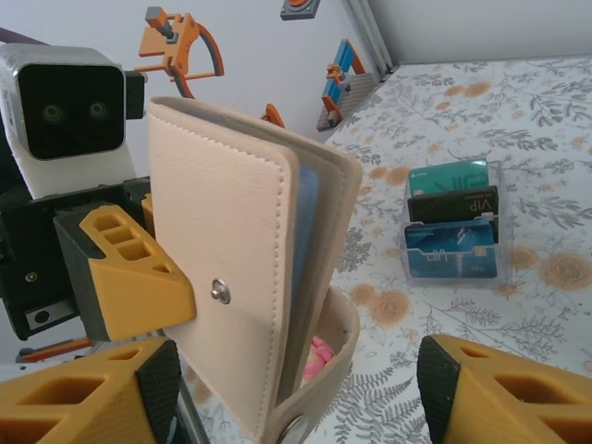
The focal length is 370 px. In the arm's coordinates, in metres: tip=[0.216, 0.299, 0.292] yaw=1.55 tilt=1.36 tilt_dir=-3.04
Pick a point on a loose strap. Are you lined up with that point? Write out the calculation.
Loose strap: pixel (344, 347)
Going straight down, the gripper lands: below the image
Offset right in the image ≈ 0.002 m
Offset up in the image ≈ 0.015 m
Image right, in the arm's axes = (cos(yaw), sin(yaw)) = (cos(1.55), sin(1.55)) = (0.021, 1.000)
Image up, in the arm's axes = (-sin(yaw), cos(yaw)) = (-1.000, 0.021)
Move = offset right × image right + offset up × image up = 0.002 × (0.021, 1.000) + 0.015 × (-1.000, 0.021) = (-0.015, 0.002) m
Target = tip + move = (0.216, 0.299) + (-0.015, 0.002) = (0.201, 0.301) m
Distance to move = √((-0.015)² + 0.002²) = 0.015 m
Lined up (within 0.02 m)? 0.015 < 0.02, so yes
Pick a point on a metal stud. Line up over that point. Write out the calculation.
Metal stud: pixel (220, 291)
Going straight down, the gripper lands: below the image
Offset right in the image ≈ -0.024 m
Offset up in the image ≈ 0.026 m
Image right, in the arm's axes = (cos(yaw), sin(yaw)) = (cos(1.55), sin(1.55)) = (0.021, 1.000)
Image up, in the arm's axes = (-sin(yaw), cos(yaw)) = (-1.000, 0.021)
Move = offset right × image right + offset up × image up = -0.024 × (0.021, 1.000) + 0.026 × (-1.000, 0.021) = (-0.027, -0.023) m
Target = tip + move = (0.216, 0.299) + (-0.027, -0.023) = (0.189, 0.276) m
Distance to move = √((-0.027)² + (-0.023)²) = 0.035 m
Lined up before moving (within 0.02 m)? 0.035 ≥ 0.02, so no
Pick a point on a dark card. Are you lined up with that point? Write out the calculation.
Dark card: pixel (453, 204)
Going straight down, the gripper lands: below the image
Offset right in the image ≈ 0.066 m
Offset up in the image ≈ 0.259 m
Image right, in the arm's axes = (cos(yaw), sin(yaw)) = (cos(1.55), sin(1.55)) = (0.021, 1.000)
Image up, in the arm's axes = (-sin(yaw), cos(yaw)) = (-1.000, 0.021)
Move = offset right × image right + offset up × image up = 0.066 × (0.021, 1.000) + 0.259 × (-1.000, 0.021) = (-0.258, 0.071) m
Target = tip + move = (0.216, 0.299) + (-0.258, 0.071) = (-0.042, 0.370) m
Distance to move = √((-0.258)² + 0.071²) = 0.268 m
Lined up (within 0.02 m)? 0.268 ≥ 0.02, so no
